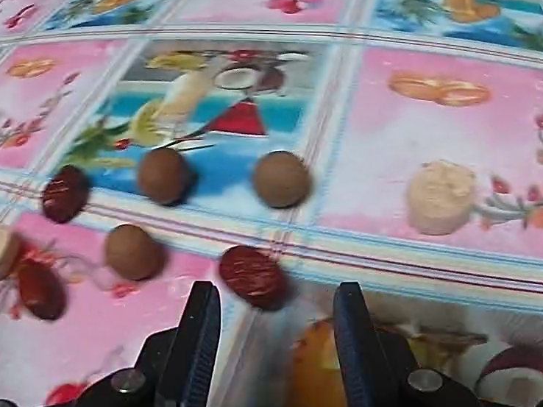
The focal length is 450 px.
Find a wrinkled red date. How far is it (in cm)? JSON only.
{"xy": [251, 276], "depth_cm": 15.2}
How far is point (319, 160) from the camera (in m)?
0.202
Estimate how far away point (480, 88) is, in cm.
22.0
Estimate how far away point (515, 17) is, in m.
0.266
